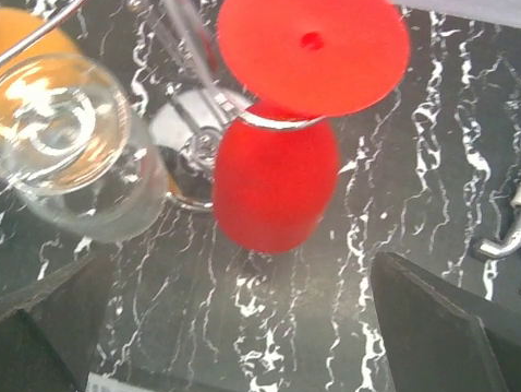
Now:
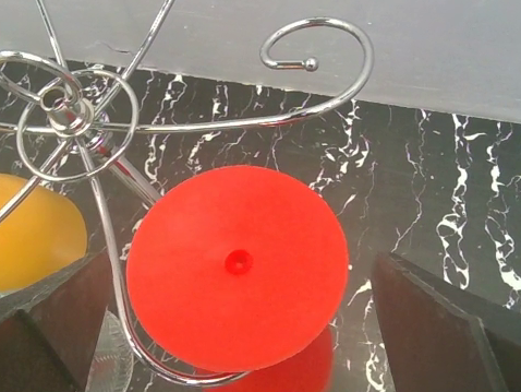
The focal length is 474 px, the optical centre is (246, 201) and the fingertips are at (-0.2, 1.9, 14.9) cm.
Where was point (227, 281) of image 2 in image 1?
[300, 53]
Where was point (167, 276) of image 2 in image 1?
[251, 44]
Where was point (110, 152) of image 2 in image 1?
out of view
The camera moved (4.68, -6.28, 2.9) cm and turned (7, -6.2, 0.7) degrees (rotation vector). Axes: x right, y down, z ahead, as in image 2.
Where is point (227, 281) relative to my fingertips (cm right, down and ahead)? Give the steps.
Same point in image 1: (300, 53)
Lens distortion: small
Without the rotation = (300, 53) rotated by (-7, 6.2, -0.7) degrees = (349, 112)
Shift in y = 112 − 281 = -169 px
Pixels from centre = 112 − 201 = -89 px
Depth = (focal length × move down − pixels from centre × move ahead) ÷ shift = (474 × (-6.28) − (-89) × 2.9) ÷ (-169) = (-2976.72 − (-258.1)) ÷ (-169) = -2718.62 ÷ (-169) = 16.1 cm
Right of the camera = (x − centre x) × depth ÷ focal length = (227 − 246) × 16.1 ÷ 474 = -0.6 cm
Down from the camera = (y − centre y) × depth ÷ focal length = (281 − 201) × 16.1 ÷ 474 = 2.7 cm
From the fingertips = (right, down, depth) − fingertips = (-0.6, 2.7, 16.1) − (-0.2, 1.9, 14.9) = (-0.4, 0.8, 1.2) cm
Between the fingers? maybe
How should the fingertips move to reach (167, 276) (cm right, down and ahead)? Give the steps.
Same point in image 1: (251, 44)
Lens distortion: small
Without the rotation = (251, 44) rotated by (-7, 6.2, -0.7) degrees = (300, 105)
Shift in y = 105 − 276 = -171 px
Pixels from centre = 105 − 201 = -96 px
Depth = (focal length × move down − pixels from centre × move ahead) ÷ shift = (474 × (-6.28) − (-96) × 2.9) ÷ (-171) = (-2976.72 − (-278.4)) ÷ (-171) = -2698.32 ÷ (-171) = 15.8 cm
Right of the camera = (x − centre x) × depth ÷ focal length = (167 − 246) × 15.8 ÷ 474 = -2.6 cm
Down from the camera = (y − centre y) × depth ÷ focal length = (276 − 201) × 15.8 ÷ 474 = 2.5 cm
From the fingertips = (right, down, depth) − fingertips = (-2.6, 2.5, 15.8) − (-0.2, 1.9, 14.9) = (-2.4, 0.6, 0.9) cm
Between the fingers? maybe
